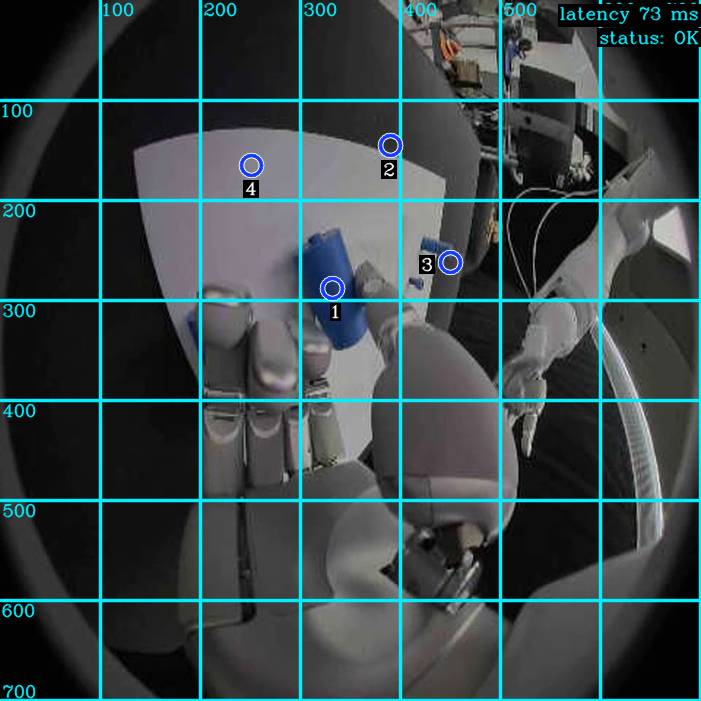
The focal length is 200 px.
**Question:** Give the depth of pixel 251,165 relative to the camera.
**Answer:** 3.3 in

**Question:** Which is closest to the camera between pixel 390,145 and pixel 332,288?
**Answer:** pixel 332,288

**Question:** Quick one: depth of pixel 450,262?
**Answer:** 17.5 in

